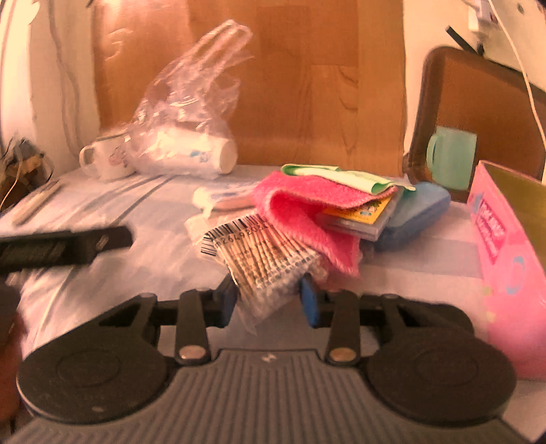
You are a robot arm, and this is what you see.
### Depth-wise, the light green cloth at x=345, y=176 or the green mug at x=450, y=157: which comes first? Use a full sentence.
The nearer to the camera, of the light green cloth at x=345, y=176 and the green mug at x=450, y=157, is the light green cloth.

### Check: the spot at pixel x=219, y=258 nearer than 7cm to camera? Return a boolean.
false

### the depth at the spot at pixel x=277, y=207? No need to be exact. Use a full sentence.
Along the camera's viewing axis, the spot at pixel x=277, y=207 is 16cm out.

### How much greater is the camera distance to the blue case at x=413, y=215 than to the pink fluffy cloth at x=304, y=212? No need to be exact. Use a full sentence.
Seen from the camera, the blue case at x=413, y=215 lies further off than the pink fluffy cloth at x=304, y=212 by about 4cm.

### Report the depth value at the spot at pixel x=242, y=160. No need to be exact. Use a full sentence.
The camera is separated from the spot at pixel x=242, y=160 by 53cm.

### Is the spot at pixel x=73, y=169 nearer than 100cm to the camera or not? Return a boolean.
true

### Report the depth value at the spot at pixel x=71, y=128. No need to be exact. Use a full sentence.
From the lens, the spot at pixel x=71, y=128 is about 59cm away.

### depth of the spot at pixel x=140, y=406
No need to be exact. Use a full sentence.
From the look of it, the spot at pixel x=140, y=406 is 3cm from the camera.

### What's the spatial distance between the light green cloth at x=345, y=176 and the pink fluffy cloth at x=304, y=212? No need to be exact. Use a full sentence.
A string stretched from the light green cloth at x=345, y=176 to the pink fluffy cloth at x=304, y=212 would measure 8cm.

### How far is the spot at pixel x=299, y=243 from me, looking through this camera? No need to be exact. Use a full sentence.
The distance between the lens and the spot at pixel x=299, y=243 is 15cm.

